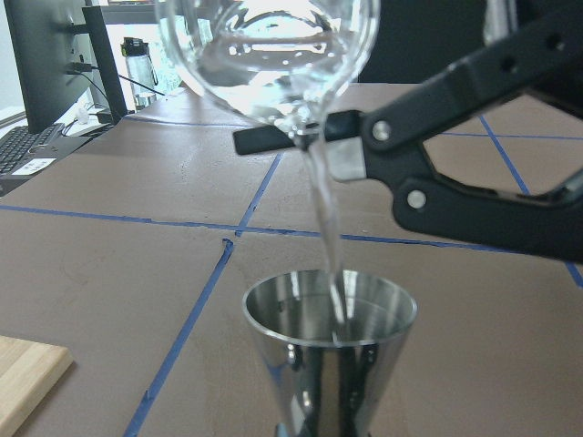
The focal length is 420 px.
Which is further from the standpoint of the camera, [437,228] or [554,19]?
[437,228]

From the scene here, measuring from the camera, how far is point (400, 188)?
0.121 metres

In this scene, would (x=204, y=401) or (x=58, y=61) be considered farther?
(x=58, y=61)

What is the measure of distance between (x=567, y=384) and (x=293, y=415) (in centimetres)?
28.3

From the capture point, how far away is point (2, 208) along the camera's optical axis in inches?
24.95

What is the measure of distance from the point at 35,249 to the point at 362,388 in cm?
51.0

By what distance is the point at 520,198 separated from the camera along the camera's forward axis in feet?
0.381

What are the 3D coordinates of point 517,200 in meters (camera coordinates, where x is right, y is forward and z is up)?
(0.061, 0.115, 0.005)

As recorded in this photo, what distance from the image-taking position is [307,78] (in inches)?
4.83

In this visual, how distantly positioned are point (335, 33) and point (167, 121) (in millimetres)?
912

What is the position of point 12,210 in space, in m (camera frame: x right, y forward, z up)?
(-0.416, 0.628, 0.015)

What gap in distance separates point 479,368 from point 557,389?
0.196ft

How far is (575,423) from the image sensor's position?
0.319 meters

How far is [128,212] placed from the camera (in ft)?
2.021

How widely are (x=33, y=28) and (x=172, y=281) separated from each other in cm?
61.5

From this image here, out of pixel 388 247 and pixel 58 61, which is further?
pixel 58 61

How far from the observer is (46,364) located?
35.9cm

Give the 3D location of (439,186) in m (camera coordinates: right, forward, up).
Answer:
(0.041, 0.118, 0.010)

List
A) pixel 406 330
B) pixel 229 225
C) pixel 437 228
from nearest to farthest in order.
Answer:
1. pixel 437 228
2. pixel 406 330
3. pixel 229 225

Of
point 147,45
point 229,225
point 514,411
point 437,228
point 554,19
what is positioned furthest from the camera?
point 147,45

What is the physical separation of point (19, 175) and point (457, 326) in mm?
819

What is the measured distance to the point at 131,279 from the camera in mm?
485

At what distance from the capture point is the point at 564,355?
1.228ft
